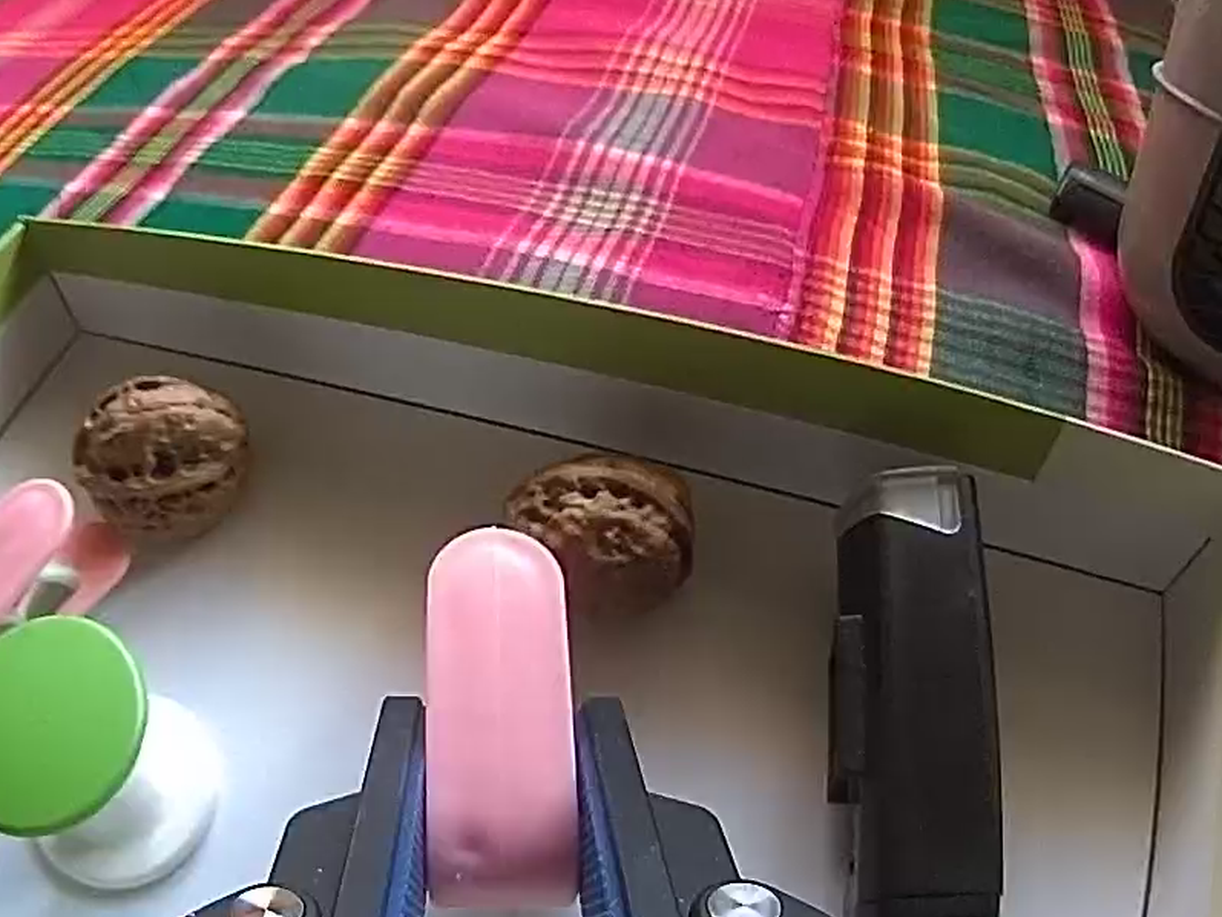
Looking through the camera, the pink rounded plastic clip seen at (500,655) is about 11cm away.
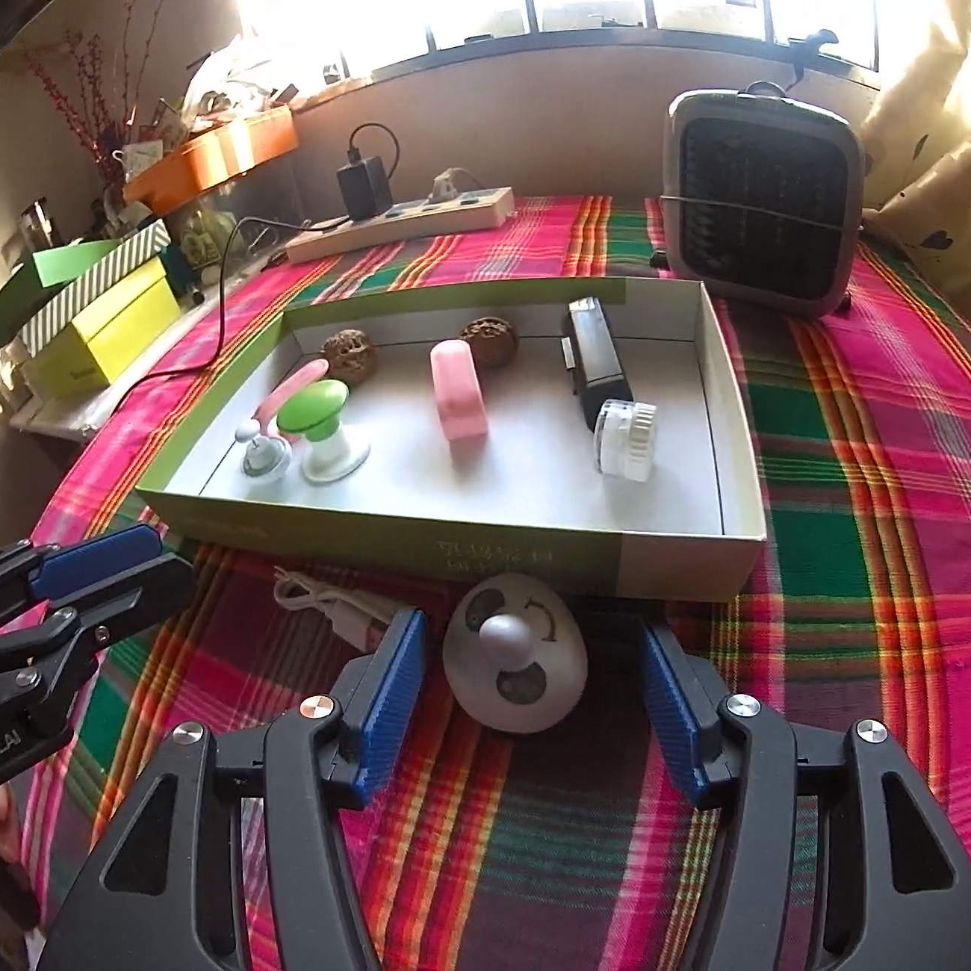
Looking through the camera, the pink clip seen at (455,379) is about 18cm away.
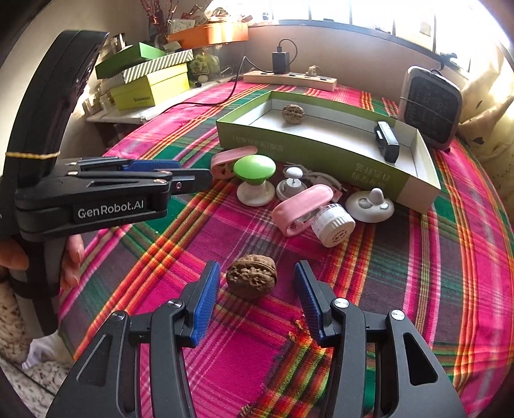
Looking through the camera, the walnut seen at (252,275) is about 10cm away.
